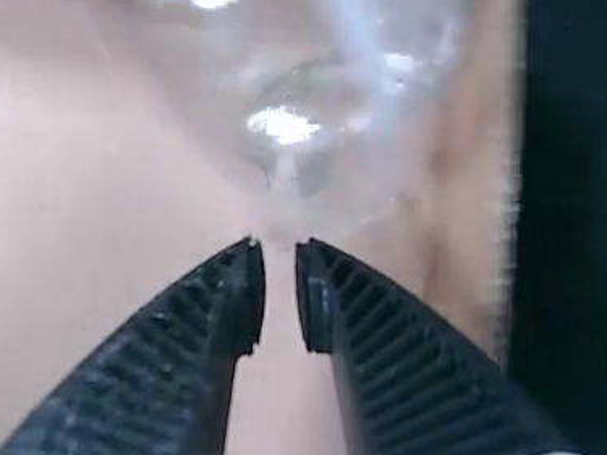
Can you tell how far the spot at (543, 335) is from the camera?
a. 14.9 centimetres b. 7.8 centimetres c. 28.5 centimetres d. 54.7 centimetres
Answer: a
I want to know how far the spot at (165, 272) is from the camera.
a. 8.5 centimetres b. 15.8 centimetres c. 4.6 centimetres
Answer: b
What's the range from the camera to the spot at (164, 209)?
a. 7.4 centimetres b. 16.0 centimetres c. 34.7 centimetres
Answer: b
Given 9 centimetres, is the spot at (560, 128) nearer the camera than that?
a. Yes b. No
Answer: b
How far away from the viewer does the spot at (596, 99) sit?
a. 15.4 centimetres b. 9.5 centimetres
Answer: a
How far into the scene is the spot at (12, 240), counting from the camera?
a. 7.9 centimetres b. 16.3 centimetres
Answer: b
